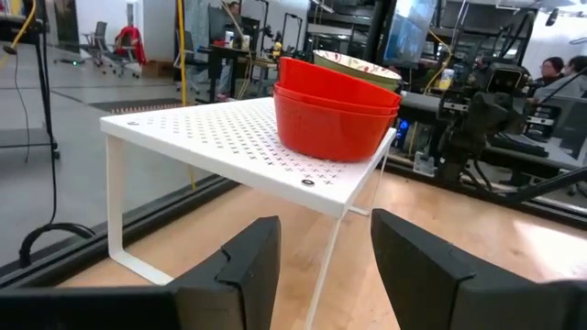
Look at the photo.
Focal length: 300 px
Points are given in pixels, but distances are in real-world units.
dist pixel (6, 106) to pixel (411, 22) - 2914 millimetres
pixel (246, 262) distance to camera - 67 millimetres
pixel (485, 114) z-depth - 494 millimetres
depth at pixel (6, 106) - 2275 millimetres
camera depth of pixel (480, 220) - 573 millimetres
pixel (390, 199) distance from lens - 591 millimetres
pixel (537, 275) observed depth - 427 millimetres
pixel (411, 22) camera distance - 1110 millimetres
